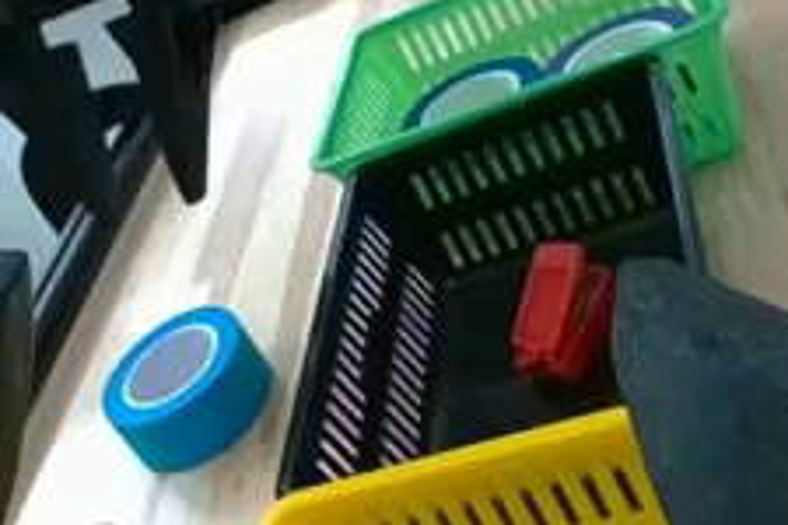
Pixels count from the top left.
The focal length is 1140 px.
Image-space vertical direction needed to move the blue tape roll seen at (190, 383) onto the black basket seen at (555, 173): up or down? Up
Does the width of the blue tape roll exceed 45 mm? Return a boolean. True
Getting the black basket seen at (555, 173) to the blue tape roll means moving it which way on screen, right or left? Left
